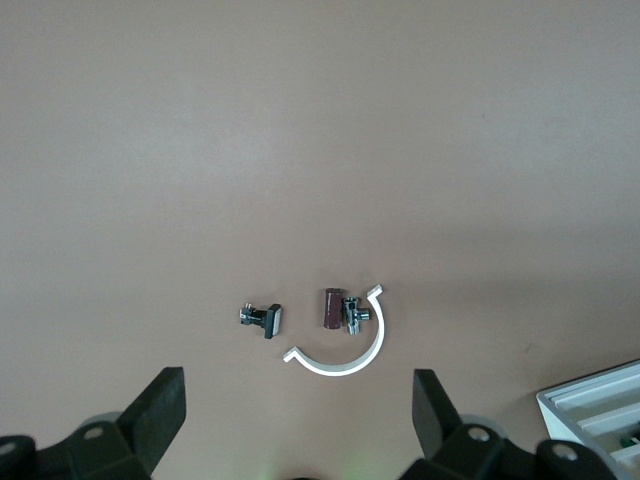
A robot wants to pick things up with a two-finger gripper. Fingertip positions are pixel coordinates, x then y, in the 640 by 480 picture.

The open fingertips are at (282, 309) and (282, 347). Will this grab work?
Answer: No

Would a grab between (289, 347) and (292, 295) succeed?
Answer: No

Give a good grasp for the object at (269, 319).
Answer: [[237, 317], [286, 317]]

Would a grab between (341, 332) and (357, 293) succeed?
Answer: Yes

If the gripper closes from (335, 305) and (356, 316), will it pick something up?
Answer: No

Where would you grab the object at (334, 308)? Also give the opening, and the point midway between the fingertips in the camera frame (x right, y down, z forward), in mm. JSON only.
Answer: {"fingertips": [[321, 298], [370, 322]], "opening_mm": 90, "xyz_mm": [38, 107, 630]}

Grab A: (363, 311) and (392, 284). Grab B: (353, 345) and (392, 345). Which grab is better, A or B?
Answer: B

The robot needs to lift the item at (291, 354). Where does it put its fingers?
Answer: [[355, 350], [369, 366]]

